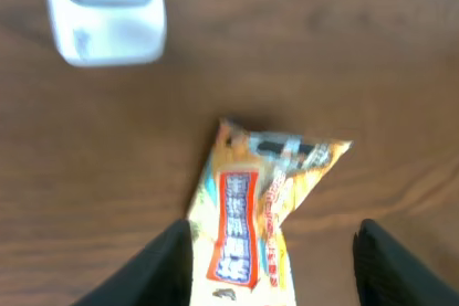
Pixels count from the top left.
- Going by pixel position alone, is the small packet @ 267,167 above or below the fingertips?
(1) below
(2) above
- 2
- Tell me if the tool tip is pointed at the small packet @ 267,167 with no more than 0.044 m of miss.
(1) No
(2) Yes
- 1
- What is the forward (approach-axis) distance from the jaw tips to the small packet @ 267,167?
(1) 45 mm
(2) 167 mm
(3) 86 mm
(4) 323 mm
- 2
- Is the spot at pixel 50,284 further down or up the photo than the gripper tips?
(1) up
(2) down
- 2
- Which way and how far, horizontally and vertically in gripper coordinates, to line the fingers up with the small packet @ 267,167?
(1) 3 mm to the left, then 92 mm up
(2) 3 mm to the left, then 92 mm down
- 2
